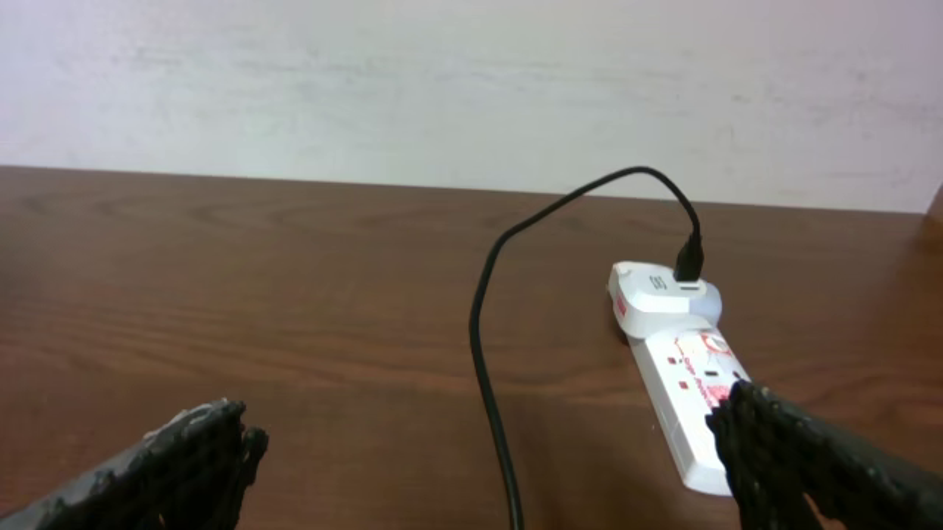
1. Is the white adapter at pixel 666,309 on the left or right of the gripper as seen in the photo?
Right.
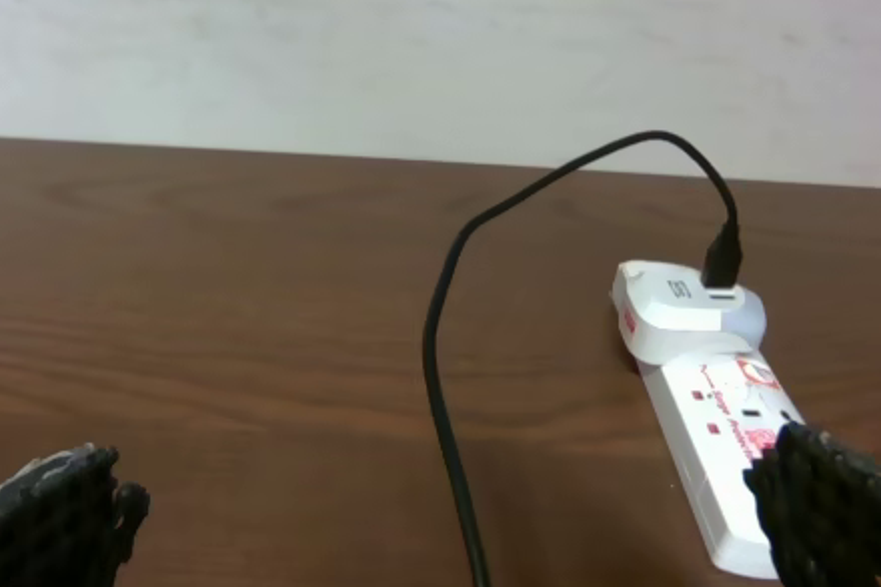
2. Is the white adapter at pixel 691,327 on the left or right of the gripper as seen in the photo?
Right.
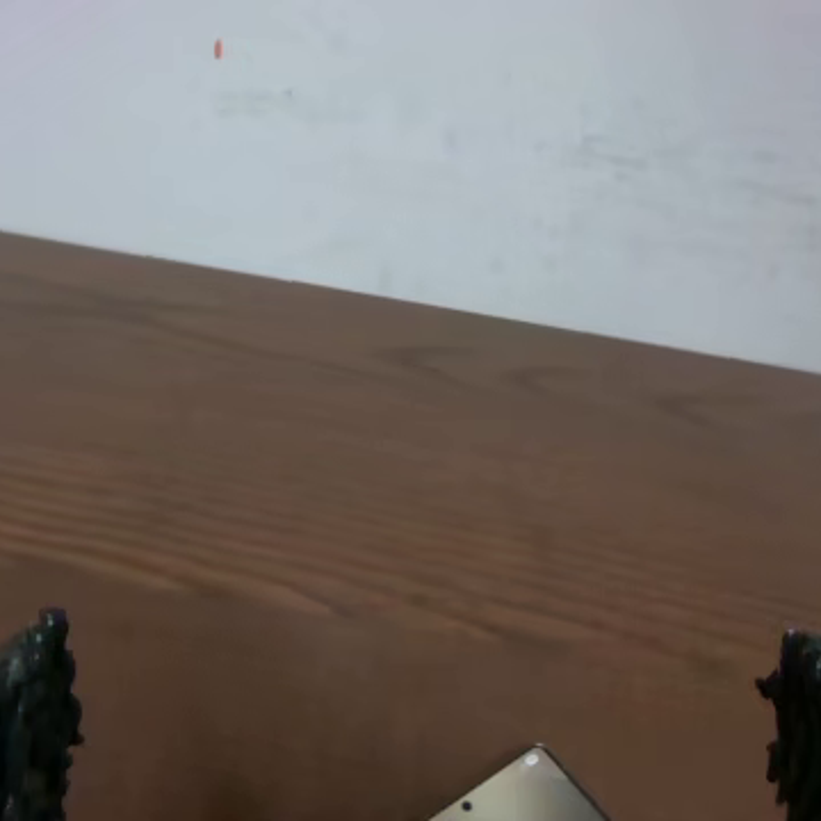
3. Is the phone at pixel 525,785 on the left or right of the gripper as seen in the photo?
Right.
